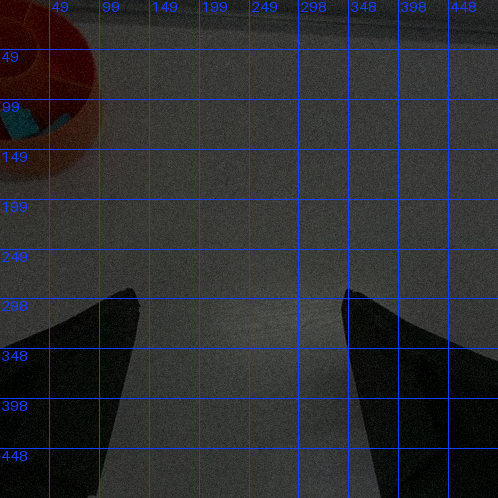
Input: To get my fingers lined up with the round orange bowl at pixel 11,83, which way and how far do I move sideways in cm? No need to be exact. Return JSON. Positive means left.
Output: {"left_cm": 20}
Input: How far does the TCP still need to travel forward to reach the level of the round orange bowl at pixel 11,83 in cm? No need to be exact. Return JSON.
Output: {"result_cm": 25}
